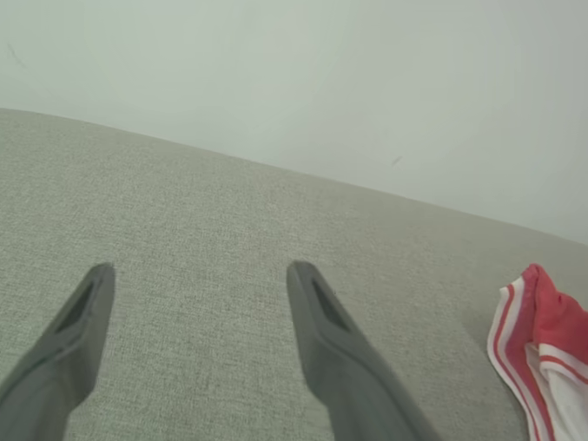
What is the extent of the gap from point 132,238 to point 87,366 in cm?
20.1

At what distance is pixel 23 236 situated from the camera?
234 millimetres

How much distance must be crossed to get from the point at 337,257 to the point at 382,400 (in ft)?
0.830

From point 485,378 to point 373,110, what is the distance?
459 mm

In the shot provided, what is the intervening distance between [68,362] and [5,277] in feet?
0.590

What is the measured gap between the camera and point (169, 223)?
11.57 inches

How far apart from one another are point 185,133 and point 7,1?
29.4 centimetres

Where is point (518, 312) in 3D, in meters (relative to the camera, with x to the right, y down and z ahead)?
(0.128, 0.055, 0.271)

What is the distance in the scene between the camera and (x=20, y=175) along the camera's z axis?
296 millimetres

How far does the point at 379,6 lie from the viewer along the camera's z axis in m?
0.592

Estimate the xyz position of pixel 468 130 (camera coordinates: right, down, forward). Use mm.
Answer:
(245, -127, 687)

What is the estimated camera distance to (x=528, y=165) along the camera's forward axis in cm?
72.3

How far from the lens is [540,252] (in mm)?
488

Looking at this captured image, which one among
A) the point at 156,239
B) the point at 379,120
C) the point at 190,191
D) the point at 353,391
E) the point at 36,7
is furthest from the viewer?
the point at 379,120

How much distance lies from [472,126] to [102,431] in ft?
2.157

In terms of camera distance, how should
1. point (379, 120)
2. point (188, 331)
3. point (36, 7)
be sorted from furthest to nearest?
point (379, 120)
point (36, 7)
point (188, 331)

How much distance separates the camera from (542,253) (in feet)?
1.589

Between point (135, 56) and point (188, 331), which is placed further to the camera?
point (135, 56)

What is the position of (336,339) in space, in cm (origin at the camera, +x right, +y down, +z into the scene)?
(0.8, 2.3, 8.3)

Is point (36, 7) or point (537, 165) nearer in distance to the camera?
point (36, 7)

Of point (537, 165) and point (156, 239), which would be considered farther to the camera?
point (537, 165)

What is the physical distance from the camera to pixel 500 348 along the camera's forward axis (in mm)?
276

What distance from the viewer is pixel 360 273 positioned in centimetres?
31.6
